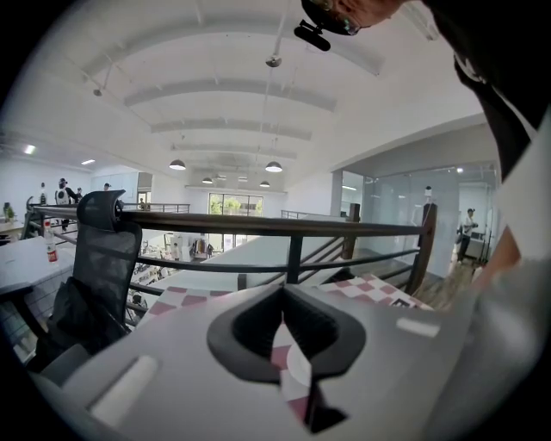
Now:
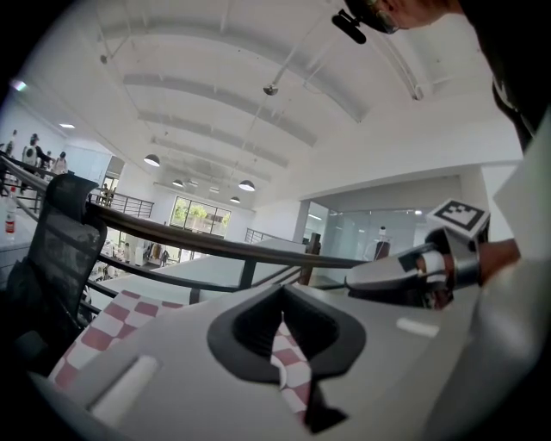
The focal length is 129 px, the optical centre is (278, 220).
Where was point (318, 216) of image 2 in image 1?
[352, 187]
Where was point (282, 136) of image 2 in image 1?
[299, 108]
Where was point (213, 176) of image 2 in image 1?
[239, 165]
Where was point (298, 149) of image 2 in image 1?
[318, 118]
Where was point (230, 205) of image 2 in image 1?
[261, 191]
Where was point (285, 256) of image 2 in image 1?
[332, 226]
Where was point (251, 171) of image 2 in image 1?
[275, 152]
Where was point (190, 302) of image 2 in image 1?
[238, 287]
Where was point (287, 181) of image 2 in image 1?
[314, 154]
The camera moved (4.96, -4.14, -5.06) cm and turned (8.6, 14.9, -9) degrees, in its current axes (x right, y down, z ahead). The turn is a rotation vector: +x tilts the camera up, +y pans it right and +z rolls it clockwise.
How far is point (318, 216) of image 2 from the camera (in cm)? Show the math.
Match in image 1: (352, 187)
Lens distortion: too large to triangulate
Depth by eye ≈ 444.7 cm
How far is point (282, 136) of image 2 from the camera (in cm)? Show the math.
Match in image 1: (299, 108)
Lens distortion: too large to triangulate
Depth by eye ≈ 310.1 cm
